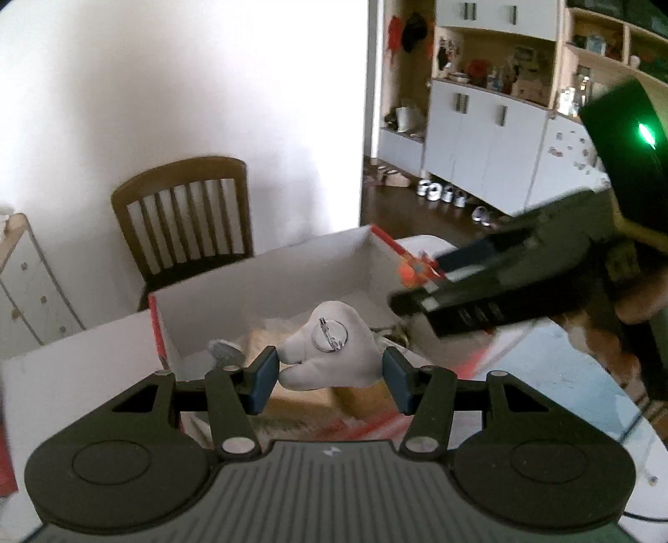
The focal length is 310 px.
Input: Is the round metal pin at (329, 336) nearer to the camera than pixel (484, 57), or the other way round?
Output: Should be the round metal pin at (329, 336).
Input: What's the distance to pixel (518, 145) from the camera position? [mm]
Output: Approximately 1601 mm.
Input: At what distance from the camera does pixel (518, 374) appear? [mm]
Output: I'd say 335 mm.
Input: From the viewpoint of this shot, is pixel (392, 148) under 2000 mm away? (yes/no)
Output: no
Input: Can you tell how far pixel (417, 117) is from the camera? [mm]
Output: That's 2481 mm.
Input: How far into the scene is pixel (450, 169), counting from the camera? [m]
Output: Roughly 2.205 m.
